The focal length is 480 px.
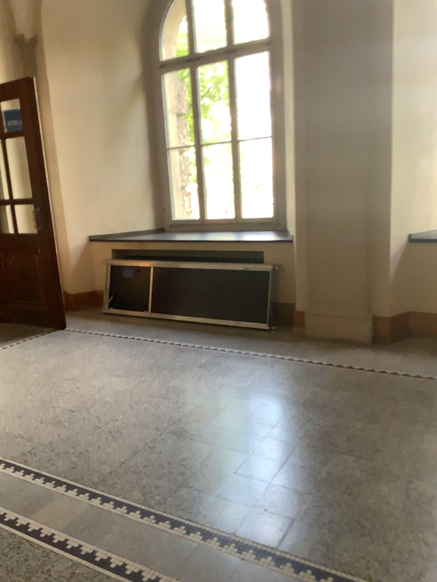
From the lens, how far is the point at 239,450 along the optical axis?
265 cm

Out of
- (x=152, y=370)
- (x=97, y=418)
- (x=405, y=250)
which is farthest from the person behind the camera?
(x=405, y=250)

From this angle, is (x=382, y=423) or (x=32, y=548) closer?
(x=32, y=548)

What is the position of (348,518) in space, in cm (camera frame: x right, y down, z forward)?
(57, 101, 207)

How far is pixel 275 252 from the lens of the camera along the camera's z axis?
495cm

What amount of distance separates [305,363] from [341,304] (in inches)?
30.6

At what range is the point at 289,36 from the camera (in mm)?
4168

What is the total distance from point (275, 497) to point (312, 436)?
60cm

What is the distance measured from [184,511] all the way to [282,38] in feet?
12.7

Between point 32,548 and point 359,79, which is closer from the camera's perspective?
point 32,548

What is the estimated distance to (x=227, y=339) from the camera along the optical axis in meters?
4.65

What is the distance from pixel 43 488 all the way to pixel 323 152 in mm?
3350

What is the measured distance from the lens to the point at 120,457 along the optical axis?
8.71ft

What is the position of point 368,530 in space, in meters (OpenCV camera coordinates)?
(0.63, 1.02, 2.00)

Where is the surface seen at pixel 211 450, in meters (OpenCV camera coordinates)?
(-0.03, 0.92, 2.67)

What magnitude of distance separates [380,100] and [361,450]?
285 cm

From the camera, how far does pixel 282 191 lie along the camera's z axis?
15.7ft

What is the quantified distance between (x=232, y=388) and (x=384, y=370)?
119cm

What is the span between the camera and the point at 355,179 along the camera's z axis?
13.5 feet

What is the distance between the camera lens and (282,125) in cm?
448

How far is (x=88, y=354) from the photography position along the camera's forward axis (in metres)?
4.44

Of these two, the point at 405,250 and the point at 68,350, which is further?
the point at 68,350

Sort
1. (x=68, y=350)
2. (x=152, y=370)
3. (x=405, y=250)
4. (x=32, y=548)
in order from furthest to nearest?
(x=68, y=350) → (x=405, y=250) → (x=152, y=370) → (x=32, y=548)
